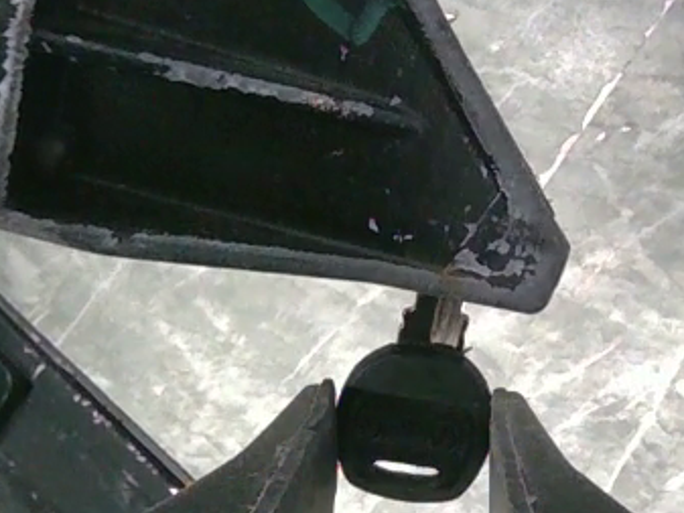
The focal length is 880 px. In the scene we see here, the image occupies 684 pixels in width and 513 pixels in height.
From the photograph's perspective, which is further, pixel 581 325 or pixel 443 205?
pixel 581 325

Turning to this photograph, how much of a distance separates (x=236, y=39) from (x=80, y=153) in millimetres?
25

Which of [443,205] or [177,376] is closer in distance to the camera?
[443,205]

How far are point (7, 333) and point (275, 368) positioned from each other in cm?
13.7

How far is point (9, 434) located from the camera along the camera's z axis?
39.0 centimetres

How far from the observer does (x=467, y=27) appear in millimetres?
351

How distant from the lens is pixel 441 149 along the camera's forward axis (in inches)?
5.01

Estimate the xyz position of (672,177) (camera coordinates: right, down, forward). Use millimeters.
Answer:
(115, -28, 297)

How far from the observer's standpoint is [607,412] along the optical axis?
28.4cm

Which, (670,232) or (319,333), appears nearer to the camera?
(670,232)

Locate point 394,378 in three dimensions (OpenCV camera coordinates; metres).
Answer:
(0.009, 0.019, 0.140)

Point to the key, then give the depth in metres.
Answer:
[415, 430], 0.139 metres

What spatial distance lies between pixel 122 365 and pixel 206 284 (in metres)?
0.049

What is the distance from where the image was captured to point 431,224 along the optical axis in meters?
0.132

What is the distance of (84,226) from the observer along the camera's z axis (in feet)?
0.375

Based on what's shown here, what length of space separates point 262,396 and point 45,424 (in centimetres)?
10.3

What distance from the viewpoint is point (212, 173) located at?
0.413 ft

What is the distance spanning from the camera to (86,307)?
0.395 m
